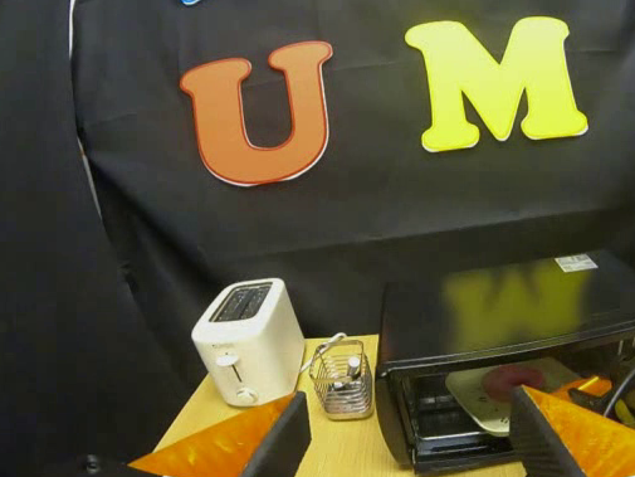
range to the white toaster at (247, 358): 51.6 centimetres
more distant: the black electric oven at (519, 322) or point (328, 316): point (328, 316)
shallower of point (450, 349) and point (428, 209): point (450, 349)
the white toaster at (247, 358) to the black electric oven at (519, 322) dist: 35.0 centimetres
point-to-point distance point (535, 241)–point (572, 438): 66.1 centimetres
